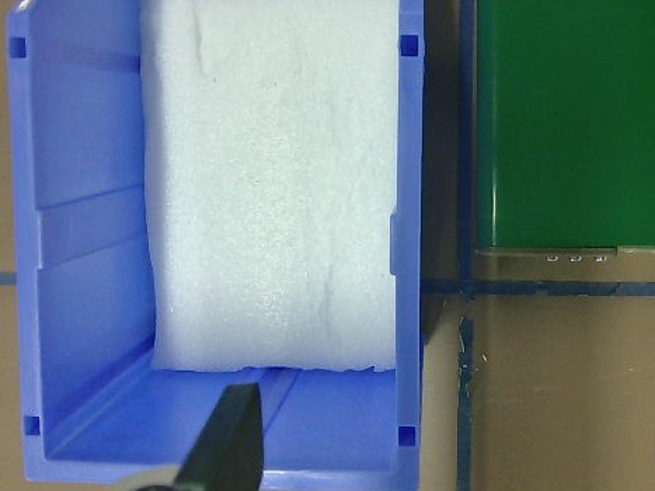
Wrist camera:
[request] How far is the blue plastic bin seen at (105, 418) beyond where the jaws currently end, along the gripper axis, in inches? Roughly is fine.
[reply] around 8 in
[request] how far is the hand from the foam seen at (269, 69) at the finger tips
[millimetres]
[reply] around 300 mm
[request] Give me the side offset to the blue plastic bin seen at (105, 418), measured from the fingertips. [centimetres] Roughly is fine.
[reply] left by 18 cm
